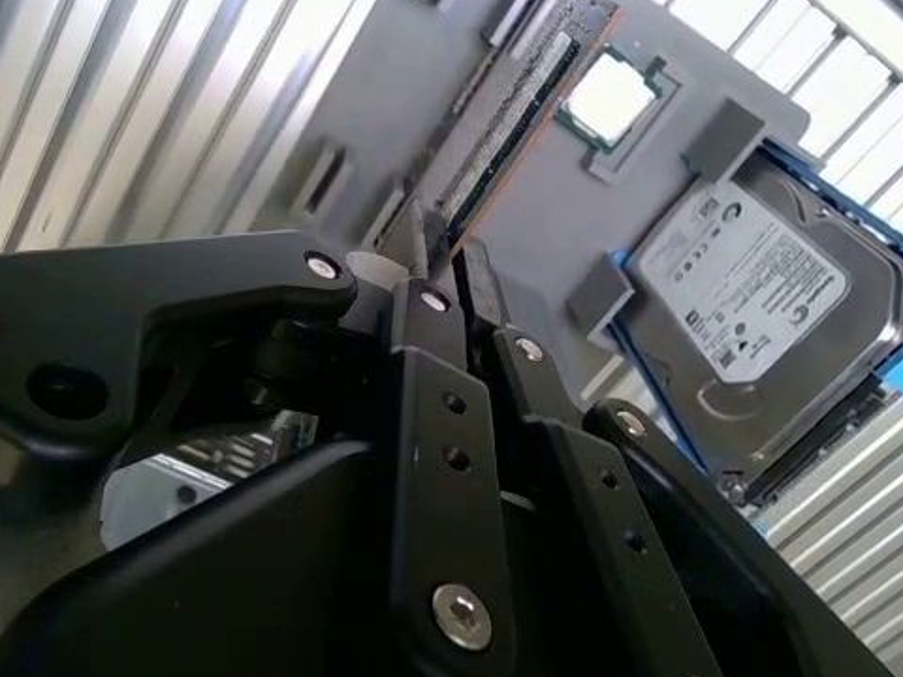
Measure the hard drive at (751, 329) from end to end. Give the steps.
Real size ≈ 10.0 cm
Endpoints: (676, 418), (847, 218)
Apparent size = sqrt((847 - 676)^2 + (418 - 218)^2) = 263 px
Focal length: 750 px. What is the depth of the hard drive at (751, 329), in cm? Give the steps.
Depth = focal length * real size / apparent size = 750 * 10.0 / 263 = 28.5 cm
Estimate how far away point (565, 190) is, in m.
0.36
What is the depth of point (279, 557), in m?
0.07
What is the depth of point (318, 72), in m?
0.34
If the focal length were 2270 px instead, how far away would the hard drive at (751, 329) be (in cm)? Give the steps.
Depth = focal length * real size / apparent size = 2270 * 10.0 / 263 = 86.3 cm
